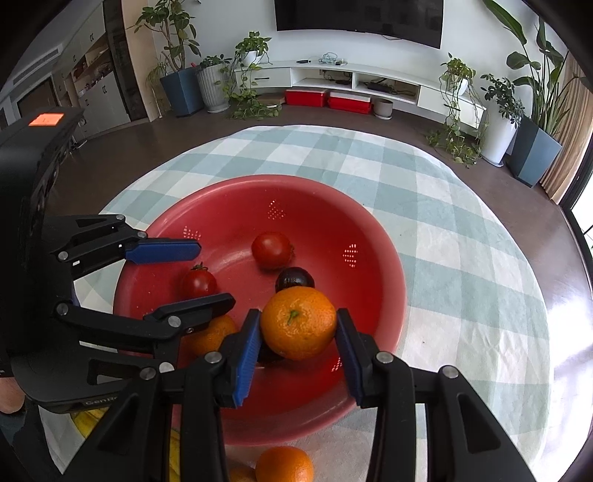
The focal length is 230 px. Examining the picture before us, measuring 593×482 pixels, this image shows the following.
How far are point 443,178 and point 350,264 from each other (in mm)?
245

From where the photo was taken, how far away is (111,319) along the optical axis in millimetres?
76

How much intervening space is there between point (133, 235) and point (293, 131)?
329 mm

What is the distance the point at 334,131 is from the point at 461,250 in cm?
29.1

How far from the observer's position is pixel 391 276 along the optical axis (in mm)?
127

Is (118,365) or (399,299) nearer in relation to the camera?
(118,365)

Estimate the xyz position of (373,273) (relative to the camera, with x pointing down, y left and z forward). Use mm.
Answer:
(10, -49, 141)

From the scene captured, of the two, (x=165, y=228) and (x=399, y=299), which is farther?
(x=165, y=228)

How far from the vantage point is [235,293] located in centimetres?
18.5

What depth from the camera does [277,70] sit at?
4.408 feet

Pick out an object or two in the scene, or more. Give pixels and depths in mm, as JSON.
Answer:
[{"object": "mandarin", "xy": [297, 323], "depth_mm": 102}, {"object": "checked tablecloth", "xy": [463, 260], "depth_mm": 194}]

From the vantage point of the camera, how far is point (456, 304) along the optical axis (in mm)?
168

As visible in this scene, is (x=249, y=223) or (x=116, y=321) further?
(x=249, y=223)

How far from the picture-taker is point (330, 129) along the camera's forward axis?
36.2 cm

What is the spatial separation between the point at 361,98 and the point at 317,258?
1850mm

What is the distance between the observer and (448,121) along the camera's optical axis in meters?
1.17

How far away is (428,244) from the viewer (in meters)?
0.21

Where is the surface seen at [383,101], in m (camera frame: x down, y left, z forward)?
(-1.242, -0.689, 1.407)
